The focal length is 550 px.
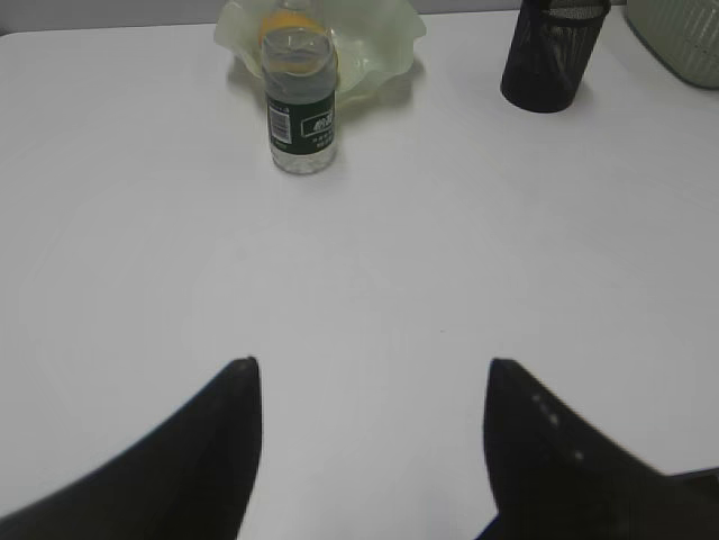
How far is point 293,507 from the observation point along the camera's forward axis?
320mm

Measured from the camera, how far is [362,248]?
44.7cm

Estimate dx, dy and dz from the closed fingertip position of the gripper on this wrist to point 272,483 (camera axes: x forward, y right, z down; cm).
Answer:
(20.9, -5.5, 10.2)

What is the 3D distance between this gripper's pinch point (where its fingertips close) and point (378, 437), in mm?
242

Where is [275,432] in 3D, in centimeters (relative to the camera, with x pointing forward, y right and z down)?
(34.8, -5.3, 11.4)

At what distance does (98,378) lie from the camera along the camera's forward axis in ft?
1.205

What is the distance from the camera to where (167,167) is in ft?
1.643

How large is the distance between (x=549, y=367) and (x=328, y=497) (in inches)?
6.81

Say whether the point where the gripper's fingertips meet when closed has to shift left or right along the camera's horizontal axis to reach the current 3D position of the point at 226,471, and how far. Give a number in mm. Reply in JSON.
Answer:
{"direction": "left", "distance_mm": 26}

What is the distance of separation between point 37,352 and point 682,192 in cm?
53.6

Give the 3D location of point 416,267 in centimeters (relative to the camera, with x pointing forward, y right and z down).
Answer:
(43.6, 4.4, 1.3)

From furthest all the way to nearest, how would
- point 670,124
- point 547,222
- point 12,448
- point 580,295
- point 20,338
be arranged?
point 670,124
point 547,222
point 580,295
point 20,338
point 12,448

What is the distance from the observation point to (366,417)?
1.167ft

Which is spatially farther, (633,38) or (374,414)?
(633,38)

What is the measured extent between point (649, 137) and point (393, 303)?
331 millimetres

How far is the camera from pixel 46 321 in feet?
1.290

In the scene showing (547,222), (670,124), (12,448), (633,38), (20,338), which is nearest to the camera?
(12,448)

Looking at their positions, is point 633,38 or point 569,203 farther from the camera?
point 633,38

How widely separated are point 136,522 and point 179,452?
1.8 cm

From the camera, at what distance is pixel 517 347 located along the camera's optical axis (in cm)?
39.3

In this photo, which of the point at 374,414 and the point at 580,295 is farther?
the point at 580,295

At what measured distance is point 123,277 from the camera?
421mm

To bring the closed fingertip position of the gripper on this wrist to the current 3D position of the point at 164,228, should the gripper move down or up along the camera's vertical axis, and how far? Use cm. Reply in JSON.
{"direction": "up", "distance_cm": 5.3}

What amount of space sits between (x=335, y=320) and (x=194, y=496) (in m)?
0.322

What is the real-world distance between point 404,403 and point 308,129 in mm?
235

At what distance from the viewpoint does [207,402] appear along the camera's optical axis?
0.316 ft

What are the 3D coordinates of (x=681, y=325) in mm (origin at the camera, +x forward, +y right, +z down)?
(410, 236, 55)
